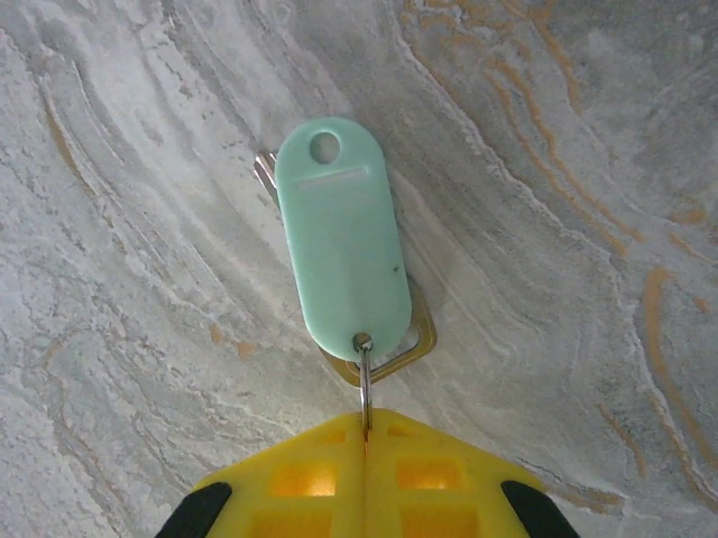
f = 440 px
Question: Any idea how wide the pale teal key at (x=338, y=210) is?
(A) 0.2 inches
(B) 0.4 inches
(C) 1.9 inches
(D) 0.9 inches
Answer: D

Question: How long is the pale teal key at (x=338, y=210)?
(A) 1.1 inches
(B) 1.7 inches
(C) 0.5 inches
(D) 0.8 inches
Answer: B

Question: I want to know how far the pale teal key at (x=338, y=210) is from the camera.
(A) 5.2 inches
(B) 3.4 inches
Answer: B

